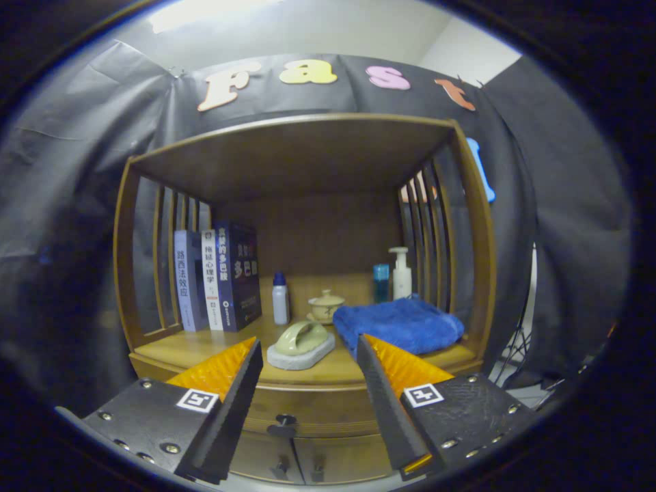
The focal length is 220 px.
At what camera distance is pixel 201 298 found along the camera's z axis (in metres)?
0.426

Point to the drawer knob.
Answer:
(285, 421)

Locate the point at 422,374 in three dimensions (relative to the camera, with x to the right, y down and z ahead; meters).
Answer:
(0.048, 0.071, 0.085)

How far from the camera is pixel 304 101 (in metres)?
0.610

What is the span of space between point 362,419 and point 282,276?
373 millimetres

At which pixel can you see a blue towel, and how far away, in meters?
(402, 325), 0.290 meters

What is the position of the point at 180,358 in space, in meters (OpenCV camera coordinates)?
(-0.234, 0.206, 0.256)

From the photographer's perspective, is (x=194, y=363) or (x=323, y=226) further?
(x=323, y=226)

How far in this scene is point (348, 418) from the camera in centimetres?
19.9

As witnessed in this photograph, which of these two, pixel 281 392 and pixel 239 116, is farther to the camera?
pixel 239 116

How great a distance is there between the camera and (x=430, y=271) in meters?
0.423

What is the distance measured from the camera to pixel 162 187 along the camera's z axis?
0.373m

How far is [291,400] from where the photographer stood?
0.202 m

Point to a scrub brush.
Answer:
(302, 344)

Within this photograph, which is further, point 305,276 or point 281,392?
point 305,276

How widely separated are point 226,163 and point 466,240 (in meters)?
0.708

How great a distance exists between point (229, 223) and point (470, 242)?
0.705m

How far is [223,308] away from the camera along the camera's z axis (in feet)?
1.362

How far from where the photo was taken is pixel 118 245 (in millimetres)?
247

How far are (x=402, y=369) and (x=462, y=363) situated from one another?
0.721 ft

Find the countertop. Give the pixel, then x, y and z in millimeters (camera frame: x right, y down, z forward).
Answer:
(195, 347), at (-235, 209, 311)
